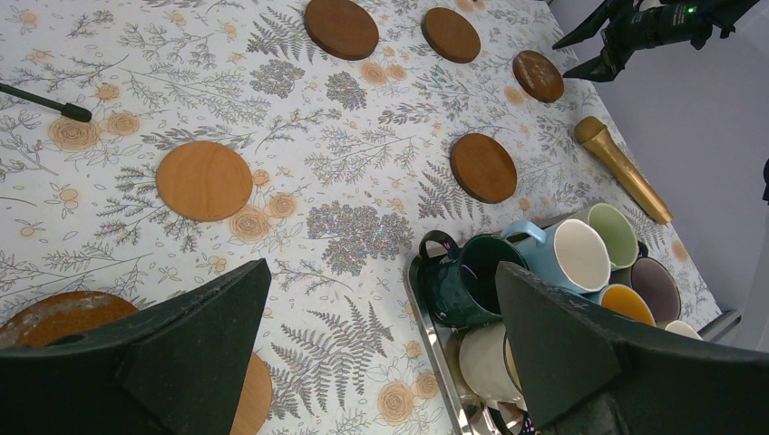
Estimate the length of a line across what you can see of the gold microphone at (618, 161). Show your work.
Physical size ≈ 23.3 cm
Opposite edges: (581, 122), (671, 217)
Size in the image = √((671 − 581)² + (217 − 122)²) = 131 px
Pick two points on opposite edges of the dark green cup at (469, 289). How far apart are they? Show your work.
Physical size ≈ 9.9 cm
Opposite edges: (466, 326), (475, 236)
Size in the image = √((475 − 466)² + (326 − 236)²) = 90 px
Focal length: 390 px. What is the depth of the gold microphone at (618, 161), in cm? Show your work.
Distance = focal length × physical size / size in the image = 390 × 23.3 / 131 = 69.4 cm
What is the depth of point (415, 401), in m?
0.405
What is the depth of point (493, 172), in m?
0.564
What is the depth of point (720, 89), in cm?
64.3
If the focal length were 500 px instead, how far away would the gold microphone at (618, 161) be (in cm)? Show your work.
Distance = focal length × physical size / size in the image = 500 × 23.3 / 131 = 88.9 cm
